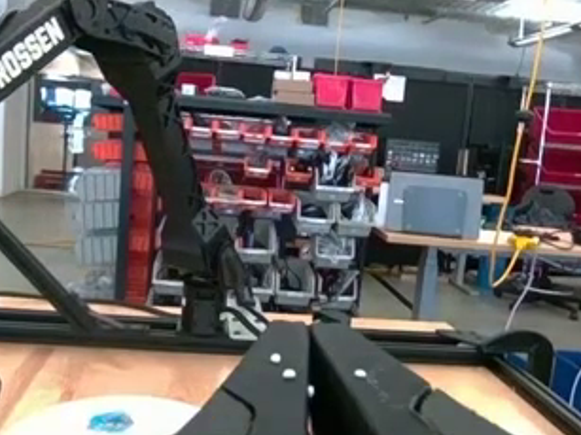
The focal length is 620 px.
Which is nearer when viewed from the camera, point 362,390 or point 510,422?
point 362,390

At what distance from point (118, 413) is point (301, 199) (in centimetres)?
208.9

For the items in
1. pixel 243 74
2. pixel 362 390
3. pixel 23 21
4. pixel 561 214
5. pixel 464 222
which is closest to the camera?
pixel 362 390

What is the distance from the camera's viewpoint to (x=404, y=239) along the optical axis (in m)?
2.428

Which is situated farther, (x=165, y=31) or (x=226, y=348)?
(x=226, y=348)

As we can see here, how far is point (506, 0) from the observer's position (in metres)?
5.234

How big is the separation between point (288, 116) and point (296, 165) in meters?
0.213

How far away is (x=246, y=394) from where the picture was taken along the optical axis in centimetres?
7.2

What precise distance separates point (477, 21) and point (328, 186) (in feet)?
11.137

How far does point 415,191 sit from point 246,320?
183.8cm

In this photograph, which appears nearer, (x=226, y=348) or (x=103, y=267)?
(x=226, y=348)

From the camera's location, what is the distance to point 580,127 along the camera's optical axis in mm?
3440

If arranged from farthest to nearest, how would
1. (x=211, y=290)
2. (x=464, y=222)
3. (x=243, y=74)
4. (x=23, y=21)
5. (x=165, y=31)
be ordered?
(x=243, y=74)
(x=464, y=222)
(x=211, y=290)
(x=165, y=31)
(x=23, y=21)

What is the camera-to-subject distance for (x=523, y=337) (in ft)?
2.697

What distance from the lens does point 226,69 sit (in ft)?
12.729

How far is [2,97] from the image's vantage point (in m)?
0.453

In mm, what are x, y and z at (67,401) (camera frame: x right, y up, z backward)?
(-202, -166, -534)

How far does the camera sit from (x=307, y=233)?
2585 millimetres

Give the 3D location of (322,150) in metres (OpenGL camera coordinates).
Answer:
(0.127, 0.280, -2.589)

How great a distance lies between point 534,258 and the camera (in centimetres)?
251.9

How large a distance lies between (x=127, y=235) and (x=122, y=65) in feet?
7.933

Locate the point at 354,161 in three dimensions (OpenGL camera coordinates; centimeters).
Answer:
(26.4, 23.5, -262.1)

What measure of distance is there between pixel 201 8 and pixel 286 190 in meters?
3.144
